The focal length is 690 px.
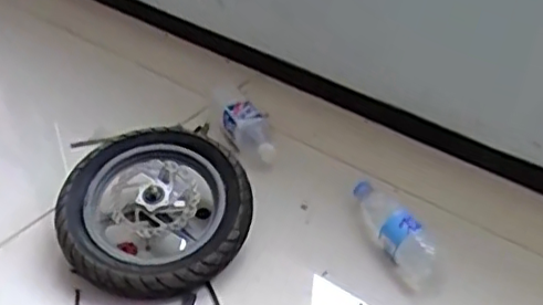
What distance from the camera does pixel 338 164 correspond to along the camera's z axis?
46.13 inches

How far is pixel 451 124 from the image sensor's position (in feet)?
3.745

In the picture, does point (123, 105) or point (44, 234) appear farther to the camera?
point (123, 105)

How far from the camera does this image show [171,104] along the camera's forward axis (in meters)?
1.325

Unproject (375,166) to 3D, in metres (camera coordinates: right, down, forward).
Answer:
(0.179, 0.024, 1.181)

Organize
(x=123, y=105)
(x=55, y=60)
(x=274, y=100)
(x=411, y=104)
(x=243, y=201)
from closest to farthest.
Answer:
(x=243, y=201)
(x=411, y=104)
(x=274, y=100)
(x=123, y=105)
(x=55, y=60)

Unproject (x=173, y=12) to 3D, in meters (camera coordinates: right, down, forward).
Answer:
(-0.202, -0.287, 1.409)

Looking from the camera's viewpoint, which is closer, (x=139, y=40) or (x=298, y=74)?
(x=298, y=74)

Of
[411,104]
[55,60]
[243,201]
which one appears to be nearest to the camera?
[243,201]

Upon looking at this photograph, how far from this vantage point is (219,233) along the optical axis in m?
1.005

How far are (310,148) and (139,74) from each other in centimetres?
41.4

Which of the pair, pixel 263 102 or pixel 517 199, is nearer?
pixel 517 199

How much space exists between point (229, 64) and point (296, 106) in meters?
0.182

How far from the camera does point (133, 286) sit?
946 mm

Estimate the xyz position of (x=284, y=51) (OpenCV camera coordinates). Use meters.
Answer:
(0.024, -0.184, 1.245)

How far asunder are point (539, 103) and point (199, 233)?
0.513m

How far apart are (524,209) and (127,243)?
2.077 feet

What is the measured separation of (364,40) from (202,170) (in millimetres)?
317

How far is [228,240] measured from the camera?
998mm

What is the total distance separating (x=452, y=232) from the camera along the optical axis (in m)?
1.129

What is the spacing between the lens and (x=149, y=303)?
38.31 inches

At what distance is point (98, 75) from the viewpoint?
149.7cm

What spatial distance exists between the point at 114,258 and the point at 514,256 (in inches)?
24.58
